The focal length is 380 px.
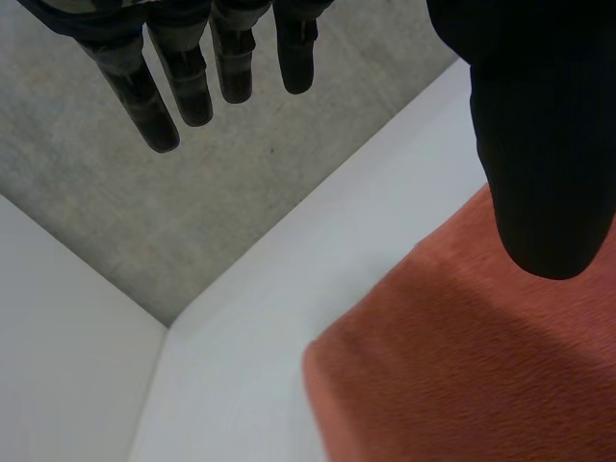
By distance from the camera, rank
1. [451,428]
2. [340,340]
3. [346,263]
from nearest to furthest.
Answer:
[451,428] → [340,340] → [346,263]

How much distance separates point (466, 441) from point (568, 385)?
49 mm

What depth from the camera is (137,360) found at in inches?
21.36

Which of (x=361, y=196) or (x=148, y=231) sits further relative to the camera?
(x=148, y=231)

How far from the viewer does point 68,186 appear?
1.969 ft

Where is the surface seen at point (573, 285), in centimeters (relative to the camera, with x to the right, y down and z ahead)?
(13.1, 2.5, 18.5)

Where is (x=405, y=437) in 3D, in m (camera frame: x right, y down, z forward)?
(0.049, 0.102, 0.188)

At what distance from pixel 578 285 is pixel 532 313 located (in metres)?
0.025

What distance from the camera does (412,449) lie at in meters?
0.182

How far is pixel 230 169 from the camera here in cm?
64.0

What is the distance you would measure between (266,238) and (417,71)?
0.391 metres

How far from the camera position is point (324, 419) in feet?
0.777

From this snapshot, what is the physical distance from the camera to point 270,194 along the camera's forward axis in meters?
0.664

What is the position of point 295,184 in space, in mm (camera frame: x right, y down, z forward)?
(-23, -88, 667)

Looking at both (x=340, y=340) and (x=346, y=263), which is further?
(x=346, y=263)

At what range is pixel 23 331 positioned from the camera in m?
0.427

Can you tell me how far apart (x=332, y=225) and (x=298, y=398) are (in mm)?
246

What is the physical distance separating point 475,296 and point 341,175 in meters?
0.423

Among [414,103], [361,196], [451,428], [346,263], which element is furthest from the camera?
[414,103]

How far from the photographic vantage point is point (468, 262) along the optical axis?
0.249m

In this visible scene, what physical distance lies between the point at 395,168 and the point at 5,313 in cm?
48.8

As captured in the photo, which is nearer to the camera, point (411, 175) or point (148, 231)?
point (411, 175)

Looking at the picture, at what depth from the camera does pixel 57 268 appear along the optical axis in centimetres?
55.5
